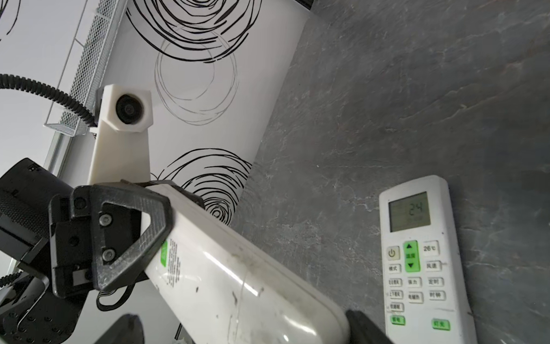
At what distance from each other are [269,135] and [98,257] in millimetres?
456

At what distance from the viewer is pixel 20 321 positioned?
0.217 m

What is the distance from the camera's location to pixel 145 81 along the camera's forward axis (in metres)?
0.569

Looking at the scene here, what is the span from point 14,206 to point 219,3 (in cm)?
56.9

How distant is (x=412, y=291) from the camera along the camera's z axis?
0.714 feet

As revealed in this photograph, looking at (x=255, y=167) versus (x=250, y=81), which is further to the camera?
(x=250, y=81)

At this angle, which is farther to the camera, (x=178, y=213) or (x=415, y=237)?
(x=415, y=237)

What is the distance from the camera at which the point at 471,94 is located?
0.251 m

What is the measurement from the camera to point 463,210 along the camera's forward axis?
22.5 cm

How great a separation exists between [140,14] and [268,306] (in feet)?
2.115

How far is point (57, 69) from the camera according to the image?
0.495 metres

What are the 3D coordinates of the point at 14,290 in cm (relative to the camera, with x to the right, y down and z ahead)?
(-25.6, 10.9, 23.7)

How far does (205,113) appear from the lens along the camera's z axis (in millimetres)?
630

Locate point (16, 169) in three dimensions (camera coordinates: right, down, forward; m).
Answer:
(-0.220, -0.002, 0.206)

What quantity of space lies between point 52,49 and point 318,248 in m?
0.604

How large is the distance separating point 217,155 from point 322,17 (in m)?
0.357

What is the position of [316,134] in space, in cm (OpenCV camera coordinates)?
(6.1, -5.4, 43.2)

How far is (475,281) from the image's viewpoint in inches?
8.03

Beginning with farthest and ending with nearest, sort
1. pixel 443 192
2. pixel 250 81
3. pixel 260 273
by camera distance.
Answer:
pixel 250 81
pixel 443 192
pixel 260 273

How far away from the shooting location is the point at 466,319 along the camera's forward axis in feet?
0.631

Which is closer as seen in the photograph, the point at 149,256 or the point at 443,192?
the point at 149,256

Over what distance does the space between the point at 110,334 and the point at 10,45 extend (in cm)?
65.9

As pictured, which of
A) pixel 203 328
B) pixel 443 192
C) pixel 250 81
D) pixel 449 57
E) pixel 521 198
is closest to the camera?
pixel 203 328
